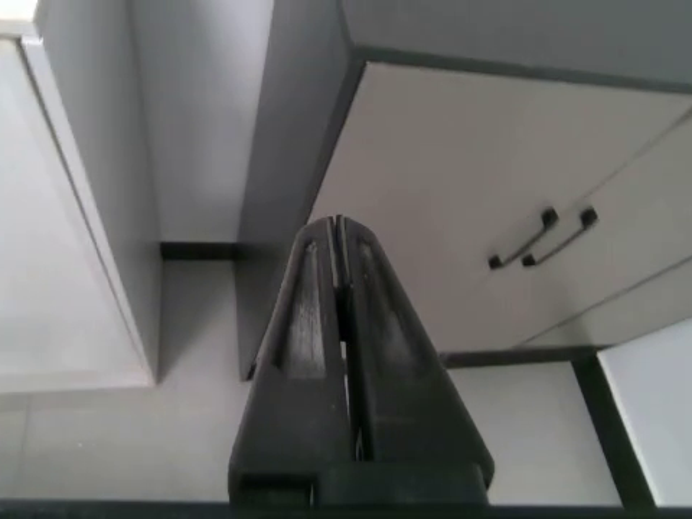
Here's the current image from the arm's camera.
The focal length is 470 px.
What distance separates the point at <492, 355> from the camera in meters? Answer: 1.093
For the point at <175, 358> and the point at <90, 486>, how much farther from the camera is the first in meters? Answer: 0.133
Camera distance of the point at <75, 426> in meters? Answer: 0.842
